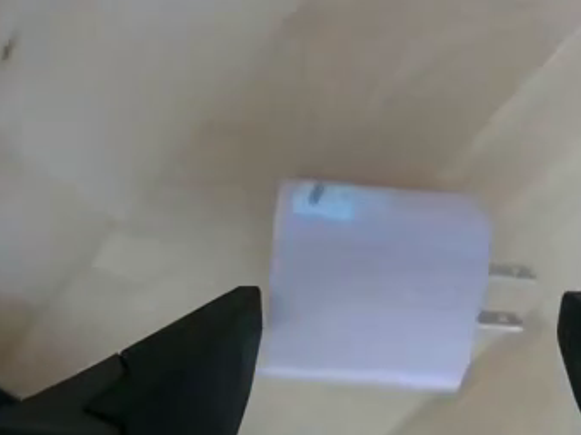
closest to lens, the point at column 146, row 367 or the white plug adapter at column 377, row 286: The point at column 146, row 367
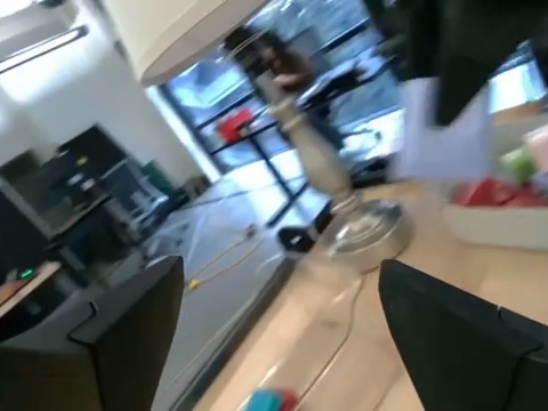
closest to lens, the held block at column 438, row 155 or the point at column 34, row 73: The held block at column 438, row 155
